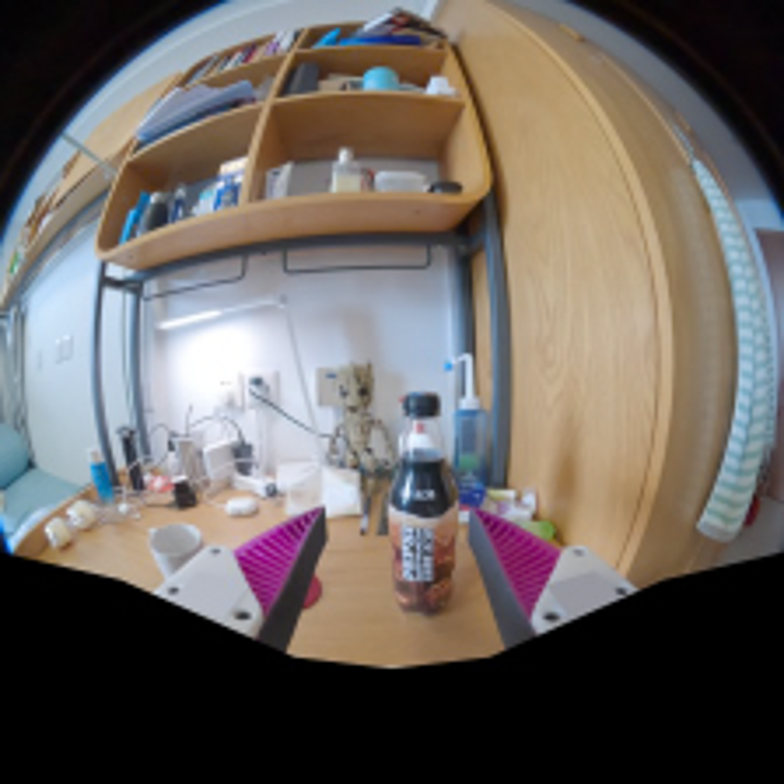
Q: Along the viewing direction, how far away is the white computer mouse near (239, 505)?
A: I'd say 487 mm.
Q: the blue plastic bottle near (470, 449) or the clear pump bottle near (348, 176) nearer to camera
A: the clear pump bottle
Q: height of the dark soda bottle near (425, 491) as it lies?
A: I'd say 240 mm.
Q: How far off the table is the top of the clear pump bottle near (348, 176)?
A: Its top is 637 mm up.
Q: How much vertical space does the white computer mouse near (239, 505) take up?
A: It stands 21 mm high.
